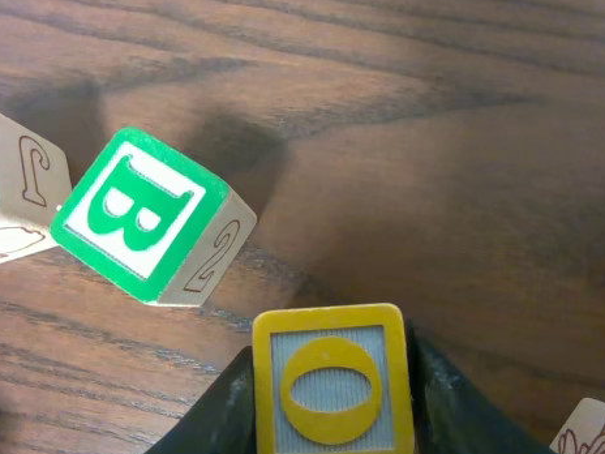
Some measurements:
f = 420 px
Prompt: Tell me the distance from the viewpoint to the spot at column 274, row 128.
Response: approximately 4.9 inches

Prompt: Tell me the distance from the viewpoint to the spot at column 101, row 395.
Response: approximately 4.5 inches

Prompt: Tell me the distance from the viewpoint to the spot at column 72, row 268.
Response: approximately 4.8 inches

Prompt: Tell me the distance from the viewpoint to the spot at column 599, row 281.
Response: approximately 4.2 inches

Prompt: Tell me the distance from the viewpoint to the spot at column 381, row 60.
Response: approximately 5.0 inches

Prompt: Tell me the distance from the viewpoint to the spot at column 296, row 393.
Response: approximately 3.3 inches

